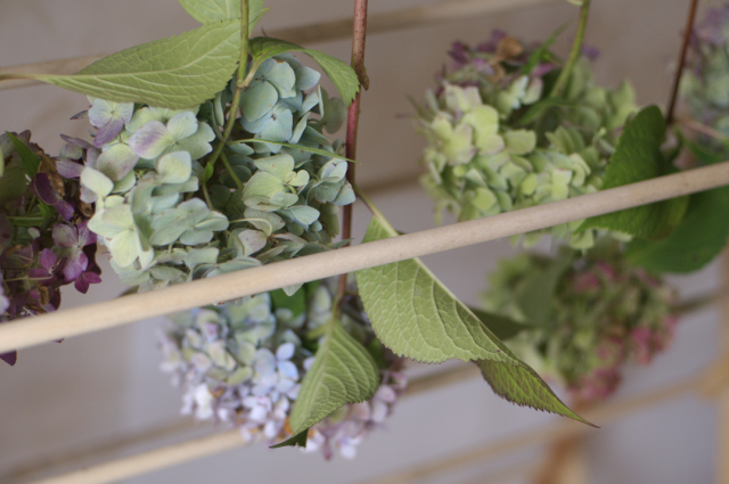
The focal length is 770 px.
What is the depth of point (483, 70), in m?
0.553
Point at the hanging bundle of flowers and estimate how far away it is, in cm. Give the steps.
Location: (273, 367)
Edges: (162, 346), (403, 387)
Size in the image = √((403 - 162)² + (387 - 346)²) = 244 px
True size ≈ 17.6 cm
Distance from the camera = focal length · true size / size in the image = 770 · 17.6 / 244 = 55.5 cm
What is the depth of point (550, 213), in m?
0.434
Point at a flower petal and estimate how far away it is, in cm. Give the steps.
Location: (150, 140)
Edges: (131, 148), (169, 132)
Size in the image = √((169 - 131)² + (148 - 132)²) = 41 px
True size ≈ 2.1 cm
Distance from the camera = focal length · true size / size in the image = 770 · 2.1 / 41 = 39.4 cm
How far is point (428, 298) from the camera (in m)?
0.464
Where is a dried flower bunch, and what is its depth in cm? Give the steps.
Location: (221, 197)
Edges: (89, 222), (340, 142)
Size in the image = √((340 - 89)² + (222 - 142)²) = 263 px
True size ≈ 14.2 cm
Distance from the camera = focal length · true size / size in the image = 770 · 14.2 / 263 = 41.6 cm
